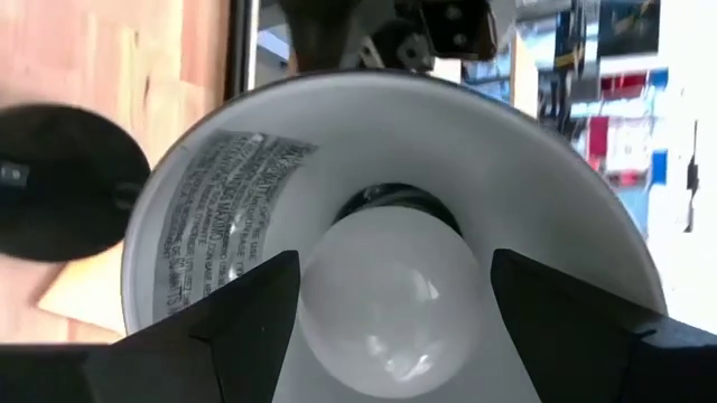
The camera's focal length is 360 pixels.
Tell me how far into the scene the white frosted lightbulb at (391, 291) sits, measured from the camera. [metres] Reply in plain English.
The depth is 0.102 metres.

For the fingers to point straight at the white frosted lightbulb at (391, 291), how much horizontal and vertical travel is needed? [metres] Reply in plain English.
0.003 metres to the left and 0.004 metres down should do it.

